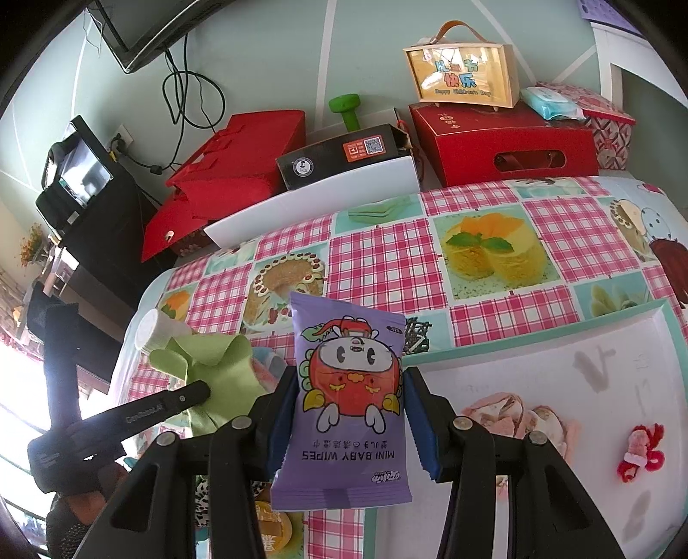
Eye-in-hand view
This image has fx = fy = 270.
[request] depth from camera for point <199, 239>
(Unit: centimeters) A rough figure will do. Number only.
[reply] 63
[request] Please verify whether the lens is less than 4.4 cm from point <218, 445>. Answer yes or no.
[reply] No.
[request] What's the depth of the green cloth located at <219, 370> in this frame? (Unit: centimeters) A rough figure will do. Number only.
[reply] 21
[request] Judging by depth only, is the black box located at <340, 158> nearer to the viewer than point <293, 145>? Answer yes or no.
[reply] Yes.
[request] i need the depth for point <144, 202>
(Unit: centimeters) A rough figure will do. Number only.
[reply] 59
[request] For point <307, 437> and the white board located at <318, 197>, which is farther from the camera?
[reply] white board located at <318, 197>
